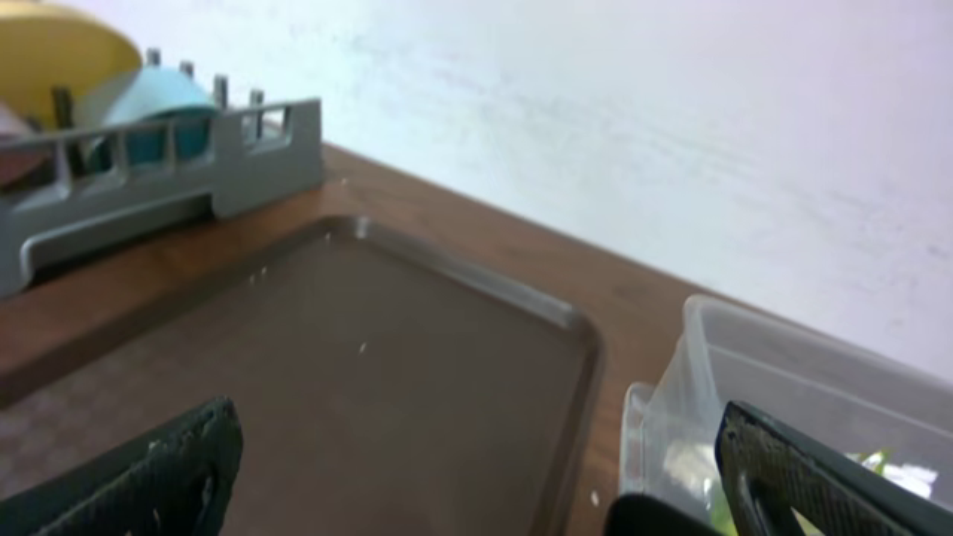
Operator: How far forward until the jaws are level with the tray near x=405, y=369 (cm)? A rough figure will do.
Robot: around 21 cm
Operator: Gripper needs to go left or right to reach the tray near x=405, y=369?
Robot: left
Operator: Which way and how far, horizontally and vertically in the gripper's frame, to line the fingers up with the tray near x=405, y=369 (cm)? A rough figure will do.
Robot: left by 5 cm and down by 14 cm
